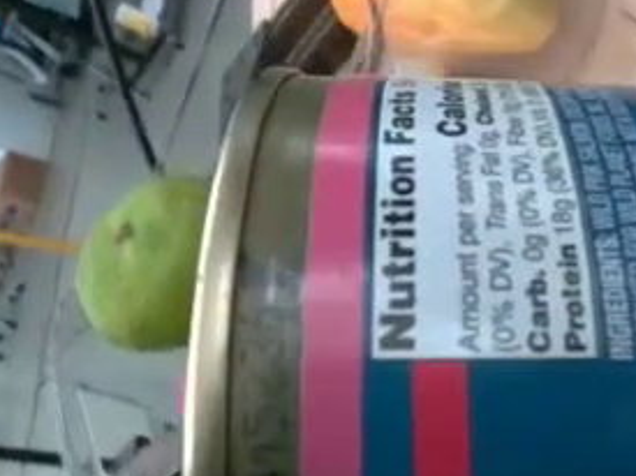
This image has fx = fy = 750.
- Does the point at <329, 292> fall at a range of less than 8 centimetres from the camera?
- Yes
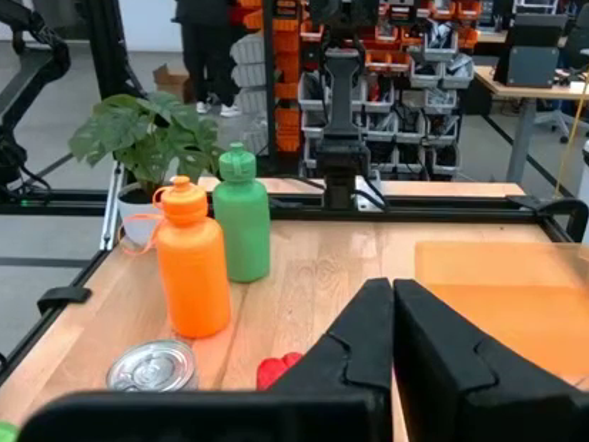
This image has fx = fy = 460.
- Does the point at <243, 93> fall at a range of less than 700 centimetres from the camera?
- Yes
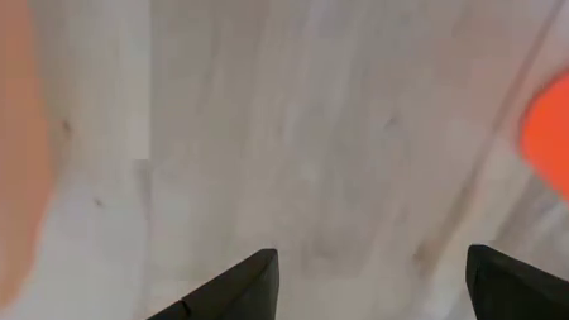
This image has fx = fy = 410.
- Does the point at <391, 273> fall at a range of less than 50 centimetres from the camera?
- Yes
